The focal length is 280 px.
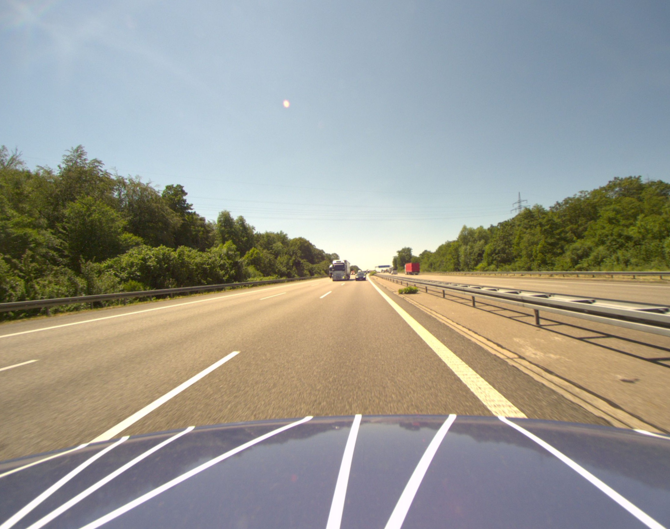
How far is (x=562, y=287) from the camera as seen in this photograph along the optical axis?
705 inches

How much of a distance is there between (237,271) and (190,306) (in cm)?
2529

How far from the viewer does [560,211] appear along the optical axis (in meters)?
53.6

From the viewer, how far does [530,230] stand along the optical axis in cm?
3999

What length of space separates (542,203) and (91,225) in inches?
2758

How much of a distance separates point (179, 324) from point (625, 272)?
31.7 metres

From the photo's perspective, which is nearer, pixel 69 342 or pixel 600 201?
pixel 69 342

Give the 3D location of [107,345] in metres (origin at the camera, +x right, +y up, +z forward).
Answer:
(-5.63, -2.03, 7.40)

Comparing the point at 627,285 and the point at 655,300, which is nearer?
the point at 655,300

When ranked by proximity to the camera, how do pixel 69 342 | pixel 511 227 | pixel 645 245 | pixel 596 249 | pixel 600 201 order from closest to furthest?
pixel 69 342 → pixel 645 245 → pixel 596 249 → pixel 511 227 → pixel 600 201

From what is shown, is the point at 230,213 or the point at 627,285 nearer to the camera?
the point at 627,285

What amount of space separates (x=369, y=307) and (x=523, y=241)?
4060 cm

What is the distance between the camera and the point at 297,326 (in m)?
8.94

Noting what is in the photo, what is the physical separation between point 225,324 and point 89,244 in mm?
44715

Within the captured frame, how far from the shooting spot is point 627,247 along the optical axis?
27.0 metres

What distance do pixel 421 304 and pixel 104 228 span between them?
4583cm

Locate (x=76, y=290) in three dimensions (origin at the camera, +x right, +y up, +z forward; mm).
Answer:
(-15806, -1689, 18629)

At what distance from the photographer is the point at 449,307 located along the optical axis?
11281 millimetres

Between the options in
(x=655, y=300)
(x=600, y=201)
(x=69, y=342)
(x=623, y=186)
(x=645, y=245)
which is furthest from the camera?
(x=623, y=186)

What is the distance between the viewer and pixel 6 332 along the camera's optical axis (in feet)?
33.8

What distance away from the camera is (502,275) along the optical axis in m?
41.4

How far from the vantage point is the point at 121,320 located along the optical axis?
11789 mm

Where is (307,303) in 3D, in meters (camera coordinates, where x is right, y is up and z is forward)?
(-1.40, -2.14, 15.31)
